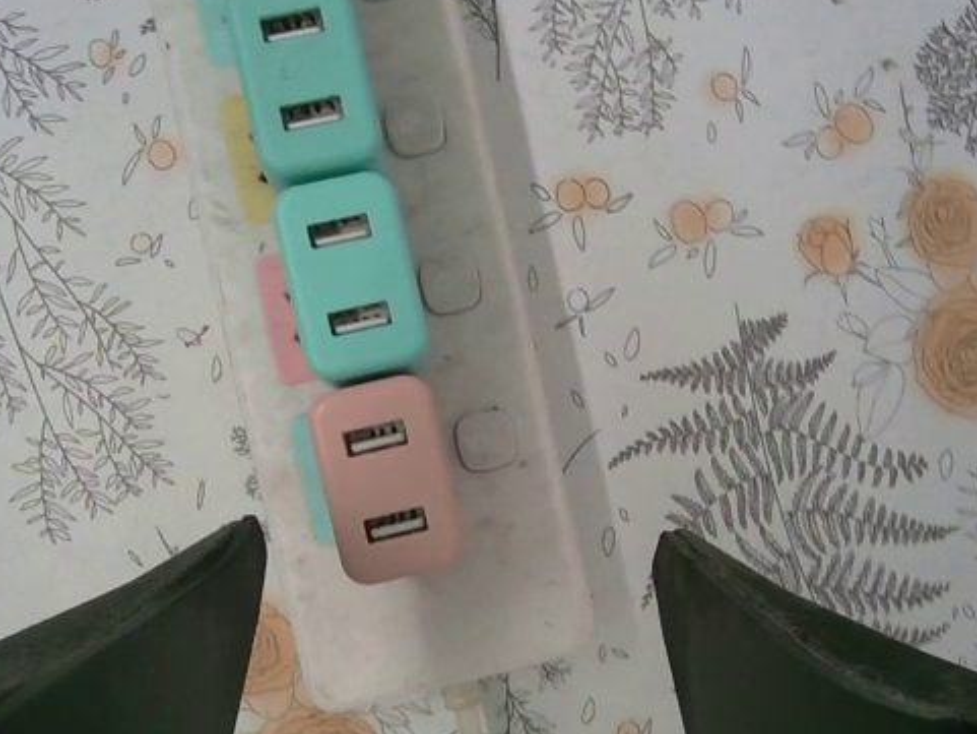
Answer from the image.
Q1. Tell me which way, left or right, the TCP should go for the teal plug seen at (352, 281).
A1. Left.

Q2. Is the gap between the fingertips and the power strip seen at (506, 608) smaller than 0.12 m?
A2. Yes.

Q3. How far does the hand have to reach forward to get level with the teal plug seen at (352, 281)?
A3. 47 mm.

